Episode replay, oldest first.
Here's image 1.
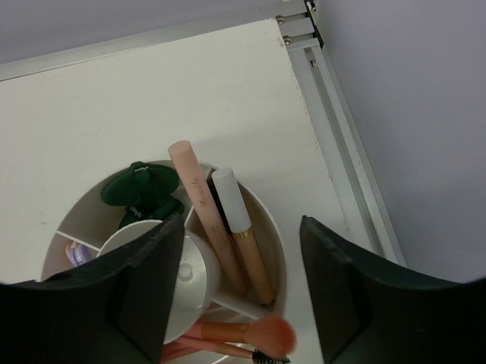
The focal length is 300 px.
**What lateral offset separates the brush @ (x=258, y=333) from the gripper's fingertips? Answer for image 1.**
Right 1.0 centimetres

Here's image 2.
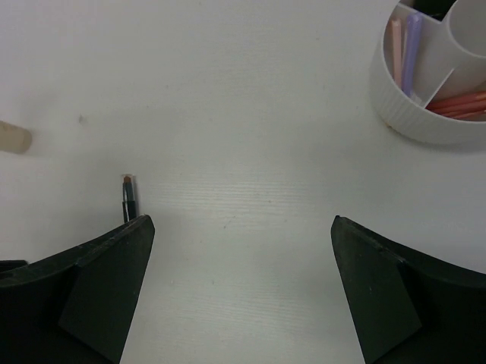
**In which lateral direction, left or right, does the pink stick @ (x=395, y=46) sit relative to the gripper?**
Right

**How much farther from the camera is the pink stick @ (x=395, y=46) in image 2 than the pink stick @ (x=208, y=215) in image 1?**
10.5 centimetres

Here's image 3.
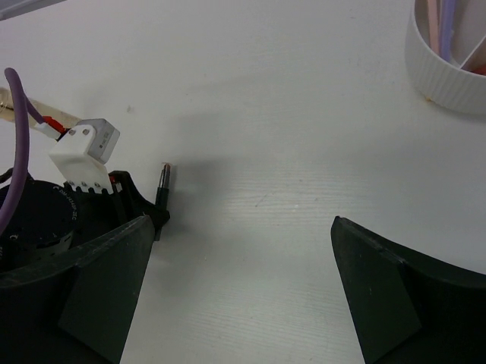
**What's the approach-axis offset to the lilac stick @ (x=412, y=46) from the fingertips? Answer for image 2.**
18.8 centimetres

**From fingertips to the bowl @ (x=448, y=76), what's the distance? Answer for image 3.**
22.9 centimetres

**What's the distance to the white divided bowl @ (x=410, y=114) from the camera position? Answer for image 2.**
26.8 centimetres

